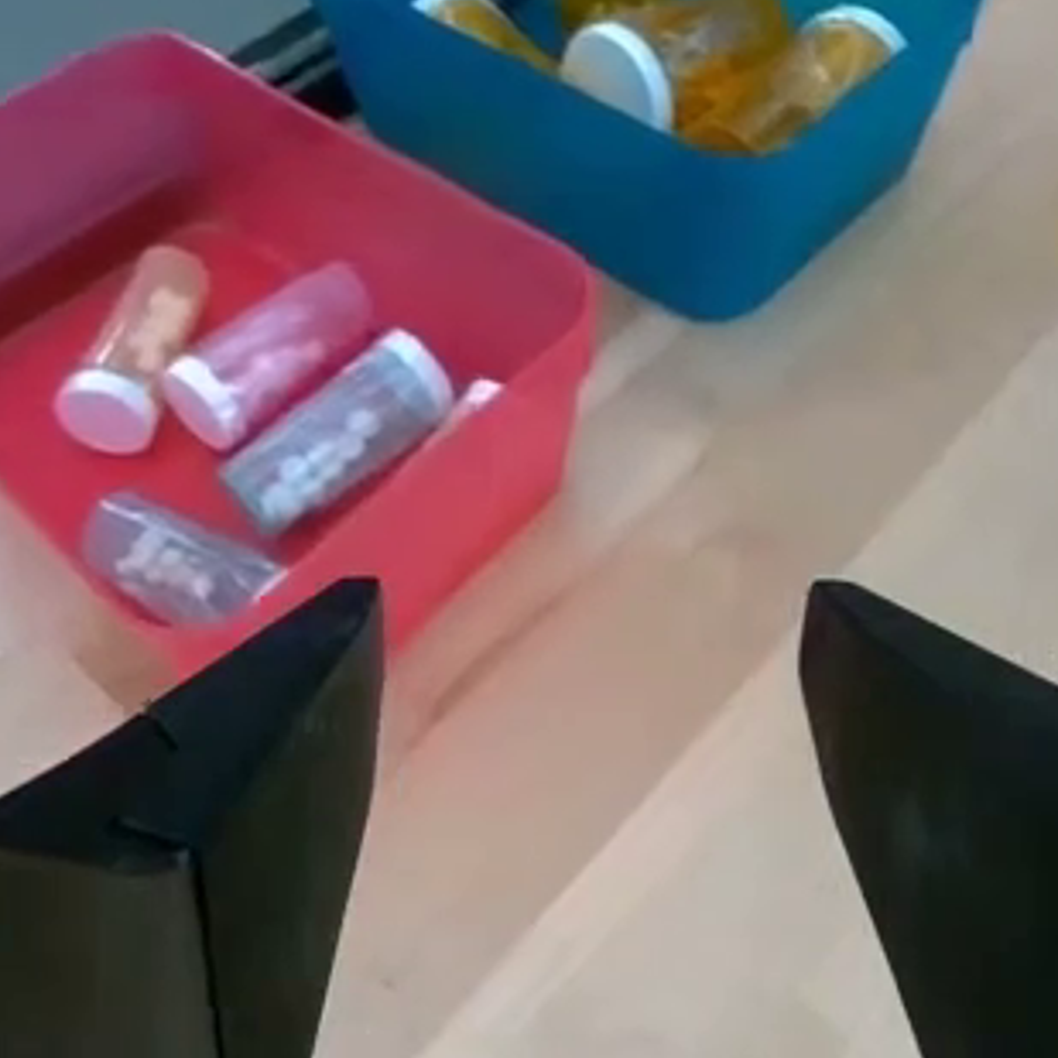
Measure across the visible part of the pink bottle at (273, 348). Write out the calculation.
Physical span ≈ 6.5 cm
Edge pixels: (181, 422), (358, 282)
Apparent span = √((358 − 181)² + (422 − 282)²) = 226 px
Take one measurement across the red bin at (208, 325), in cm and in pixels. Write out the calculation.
Physical span ≈ 14.0 cm
Edge pixels: (25, 507), (385, 151)
Apparent span = √((385 − 25)² + (507 − 151)²) = 506 px
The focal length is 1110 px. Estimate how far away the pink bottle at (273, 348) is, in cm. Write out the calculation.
Depth = focal length × physical span / apparent span = 1110 × 6.5 / 226 = 31.9 cm
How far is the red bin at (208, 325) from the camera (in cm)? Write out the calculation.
Depth = focal length × physical span / apparent span = 1110 × 14.0 / 506 = 30.7 cm
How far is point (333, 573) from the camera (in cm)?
21.9
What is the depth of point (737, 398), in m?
0.316
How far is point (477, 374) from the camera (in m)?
0.312
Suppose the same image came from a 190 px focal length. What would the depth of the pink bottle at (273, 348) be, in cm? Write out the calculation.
Depth = focal length × physical span / apparent span = 190 × 6.5 / 226 = 5.5 cm
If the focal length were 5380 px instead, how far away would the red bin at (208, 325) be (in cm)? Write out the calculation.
Depth = focal length × physical span / apparent span = 5380 × 14.0 / 506 = 148.9 cm
